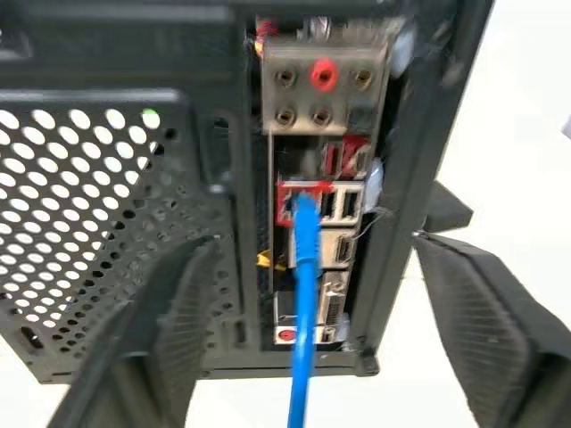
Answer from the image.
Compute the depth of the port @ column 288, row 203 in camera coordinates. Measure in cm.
12.8
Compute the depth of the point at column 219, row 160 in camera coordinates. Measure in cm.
11.4
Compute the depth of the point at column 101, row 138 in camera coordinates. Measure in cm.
10.6
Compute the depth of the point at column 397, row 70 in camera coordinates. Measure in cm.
10.1
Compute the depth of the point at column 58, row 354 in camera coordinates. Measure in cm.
17.4
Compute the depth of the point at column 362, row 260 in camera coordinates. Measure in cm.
15.3
